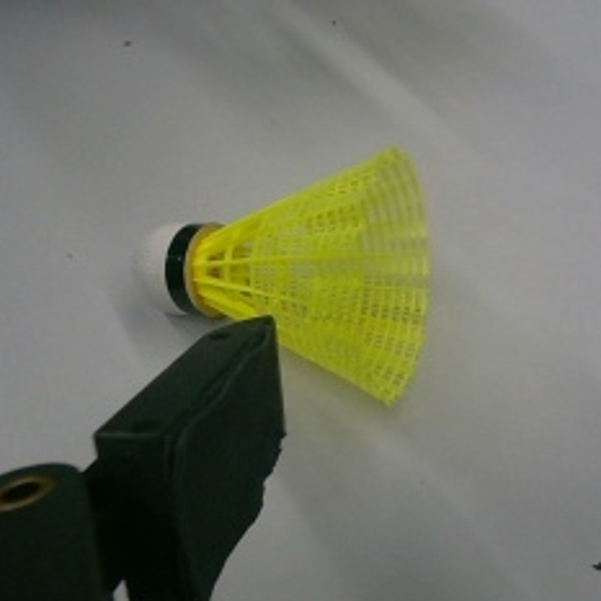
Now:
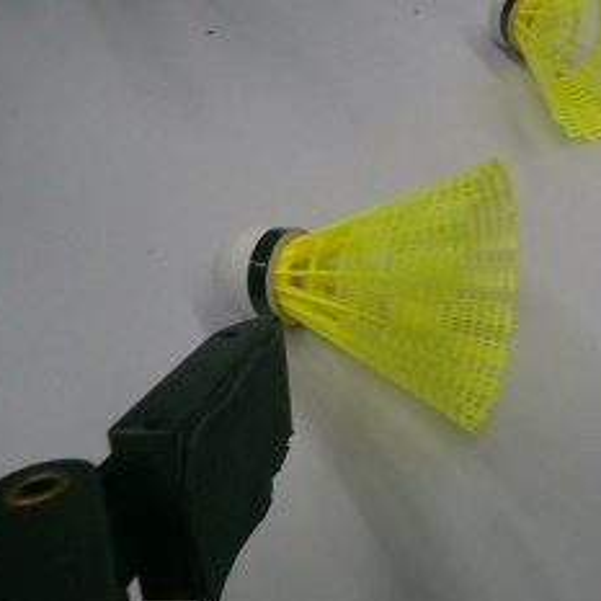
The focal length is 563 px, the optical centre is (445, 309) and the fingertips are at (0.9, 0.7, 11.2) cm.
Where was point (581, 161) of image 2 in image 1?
[477, 149]
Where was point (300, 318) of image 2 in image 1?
[220, 308]
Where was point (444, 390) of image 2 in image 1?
[363, 369]
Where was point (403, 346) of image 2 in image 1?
[322, 330]
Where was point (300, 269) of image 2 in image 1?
[217, 260]
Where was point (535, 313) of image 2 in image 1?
[448, 294]
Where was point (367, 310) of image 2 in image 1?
[284, 298]
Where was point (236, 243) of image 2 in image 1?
[152, 239]
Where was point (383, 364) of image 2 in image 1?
[303, 347]
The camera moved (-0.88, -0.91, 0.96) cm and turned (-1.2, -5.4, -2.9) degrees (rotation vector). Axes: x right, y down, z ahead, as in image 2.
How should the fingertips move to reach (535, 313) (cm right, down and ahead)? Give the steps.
In image 1: (448, 294)
Lens distortion: small
Corrected for the turn = (448, 294) rotated by (1.2, 5.4, 2.9) degrees = (502, 284)
Shift in x = 502 - 535 = -33 px
Pixels from centre = 502 - 445 = 57 px
Depth = (focal length × move right - pixels from centre × move ahead) / shift = (563 × (-0.88) - 57 × 0.96) / (-33) = (-495.44 - 54.72) / (-33) = -550.16 / (-33) = 16.7 cm
Right of the camera = (x - centre x) × depth / focal length = (535 - 445) × 16.7 / 563 = 2.7 cm
Down from the camera = (y - centre y) × depth / focal length = (313 - 309) × 16.7 / 563 = 0.1 cm
Offset = (right, down, depth) - fingertips = (2.7, 0.1, 16.7) - (0.9, 0.7, 11.2) = (1.8, -0.6, 5.5) cm
Between the fingers? no
